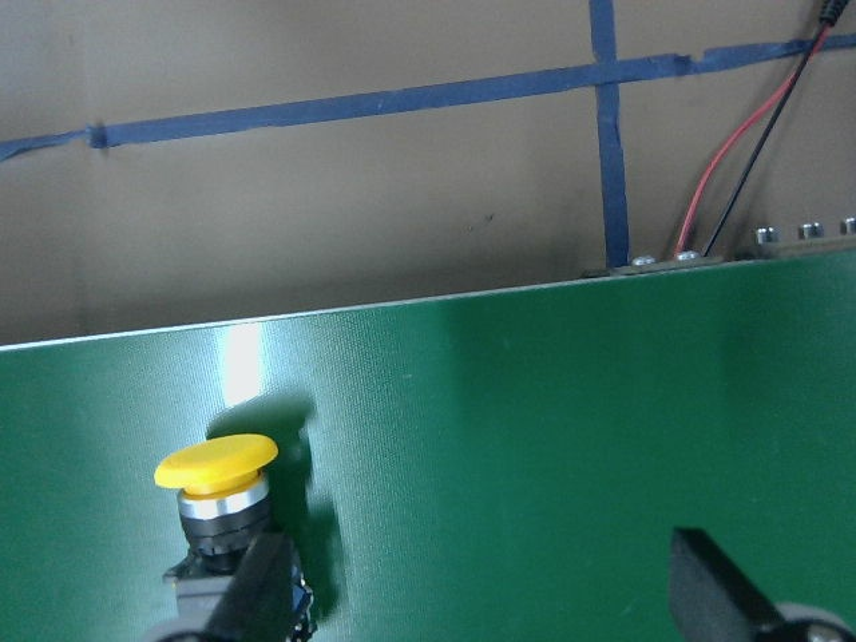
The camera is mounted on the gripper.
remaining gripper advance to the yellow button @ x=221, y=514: 4.8 centimeters.
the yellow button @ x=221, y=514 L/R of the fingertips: Left.
